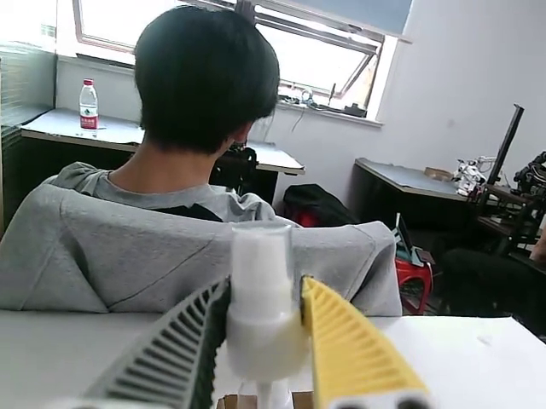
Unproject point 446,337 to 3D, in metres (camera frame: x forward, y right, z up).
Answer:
(0.626, 0.280, -0.215)

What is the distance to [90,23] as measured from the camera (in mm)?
1727

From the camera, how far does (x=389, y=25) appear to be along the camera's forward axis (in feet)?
6.301

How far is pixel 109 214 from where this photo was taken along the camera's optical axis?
0.402 metres

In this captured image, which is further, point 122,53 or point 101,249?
point 122,53

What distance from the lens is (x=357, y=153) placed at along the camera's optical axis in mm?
2149

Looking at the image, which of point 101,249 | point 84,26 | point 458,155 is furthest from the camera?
point 458,155

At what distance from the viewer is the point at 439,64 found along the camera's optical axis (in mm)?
2075

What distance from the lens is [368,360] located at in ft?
0.289

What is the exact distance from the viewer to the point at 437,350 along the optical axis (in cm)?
58.8

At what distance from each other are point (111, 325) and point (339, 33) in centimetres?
188.9

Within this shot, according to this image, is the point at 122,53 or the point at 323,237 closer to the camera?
the point at 323,237

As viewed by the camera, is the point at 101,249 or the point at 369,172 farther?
the point at 369,172

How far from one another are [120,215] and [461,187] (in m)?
1.887

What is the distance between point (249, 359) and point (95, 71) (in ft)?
6.335

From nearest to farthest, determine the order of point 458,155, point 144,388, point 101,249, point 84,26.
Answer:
1. point 144,388
2. point 101,249
3. point 84,26
4. point 458,155

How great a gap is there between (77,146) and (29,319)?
1078mm

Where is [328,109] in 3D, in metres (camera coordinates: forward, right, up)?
(2.049, 0.294, 0.511)

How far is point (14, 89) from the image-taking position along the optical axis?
130.0 cm

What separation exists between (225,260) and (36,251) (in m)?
0.201

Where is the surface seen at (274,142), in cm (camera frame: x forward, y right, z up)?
(201.9, 0.4, 33.0)

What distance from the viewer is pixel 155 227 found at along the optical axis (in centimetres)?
40.7

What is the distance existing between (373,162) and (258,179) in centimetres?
79.3
